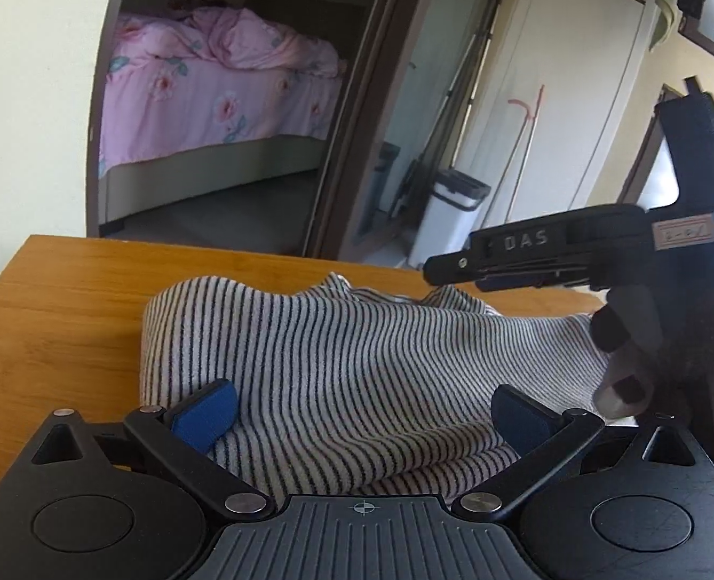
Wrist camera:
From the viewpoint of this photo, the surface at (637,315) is 14.7 cm away.
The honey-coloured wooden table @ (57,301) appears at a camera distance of 18.1 cm.
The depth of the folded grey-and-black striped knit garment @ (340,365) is 16.0 cm.
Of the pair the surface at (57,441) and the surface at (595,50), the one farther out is the surface at (595,50).
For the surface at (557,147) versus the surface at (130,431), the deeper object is the surface at (557,147).
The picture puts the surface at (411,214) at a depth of 175.5 cm.
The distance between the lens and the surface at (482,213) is 168.9 cm.
